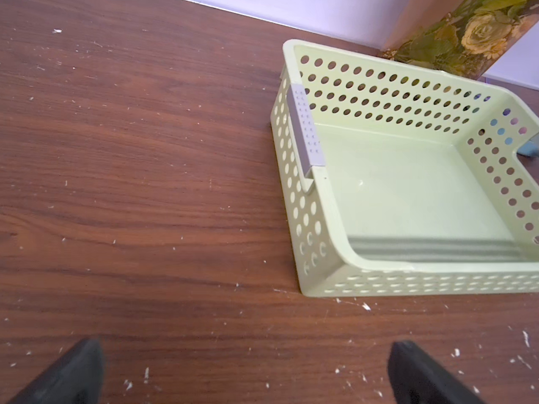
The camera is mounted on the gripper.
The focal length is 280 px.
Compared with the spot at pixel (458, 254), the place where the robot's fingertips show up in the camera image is lower.
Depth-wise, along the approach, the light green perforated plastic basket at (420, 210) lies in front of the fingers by 0.197 m.
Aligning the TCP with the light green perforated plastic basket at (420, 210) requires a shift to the right.
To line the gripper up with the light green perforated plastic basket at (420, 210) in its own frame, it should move 0.187 m to the right and 0.079 m down.
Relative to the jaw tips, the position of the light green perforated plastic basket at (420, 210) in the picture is higher.
